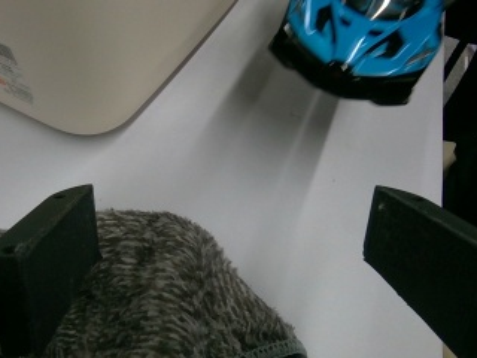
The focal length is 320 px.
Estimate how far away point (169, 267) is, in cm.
10.5
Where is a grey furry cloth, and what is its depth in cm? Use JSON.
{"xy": [166, 303], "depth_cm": 9.4}
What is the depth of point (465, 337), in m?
0.067
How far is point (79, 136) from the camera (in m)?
0.193
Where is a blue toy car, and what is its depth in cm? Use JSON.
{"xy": [359, 45], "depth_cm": 14.3}
